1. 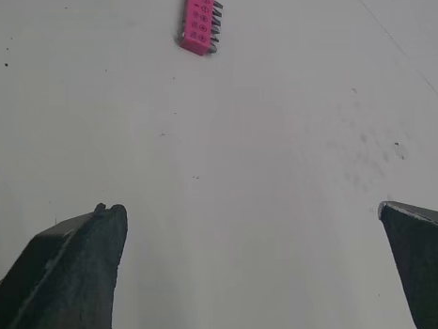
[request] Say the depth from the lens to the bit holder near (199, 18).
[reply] ~0.219 metres
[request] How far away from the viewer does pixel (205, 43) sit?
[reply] ~0.213 metres
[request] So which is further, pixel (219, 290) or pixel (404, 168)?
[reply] Pixel (404, 168)
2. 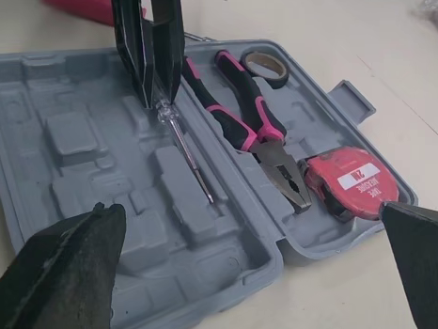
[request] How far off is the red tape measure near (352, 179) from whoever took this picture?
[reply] ~0.246 metres
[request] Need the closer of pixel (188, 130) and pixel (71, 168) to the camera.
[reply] Pixel (71, 168)
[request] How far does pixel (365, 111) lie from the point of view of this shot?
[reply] ~0.302 metres
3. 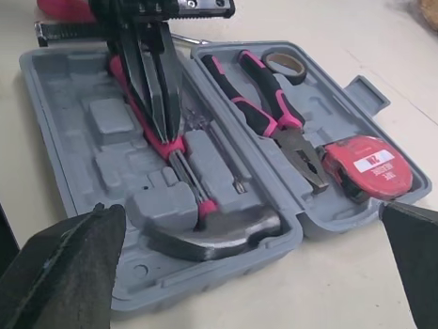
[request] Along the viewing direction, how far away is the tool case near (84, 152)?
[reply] ~0.225 metres
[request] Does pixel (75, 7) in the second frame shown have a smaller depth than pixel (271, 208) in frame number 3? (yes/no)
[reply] No
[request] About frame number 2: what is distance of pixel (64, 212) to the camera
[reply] ~0.189 metres
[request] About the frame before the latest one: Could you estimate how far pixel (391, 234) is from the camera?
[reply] ~0.093 metres
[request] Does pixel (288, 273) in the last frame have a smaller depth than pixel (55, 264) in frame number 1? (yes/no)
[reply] No
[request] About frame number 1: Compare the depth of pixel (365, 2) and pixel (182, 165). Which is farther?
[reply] Pixel (365, 2)
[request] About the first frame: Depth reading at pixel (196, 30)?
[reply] ~0.215 metres
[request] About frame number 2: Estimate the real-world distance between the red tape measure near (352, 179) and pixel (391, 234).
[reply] ~0.160 metres
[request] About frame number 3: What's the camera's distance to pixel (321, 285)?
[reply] ~0.214 metres
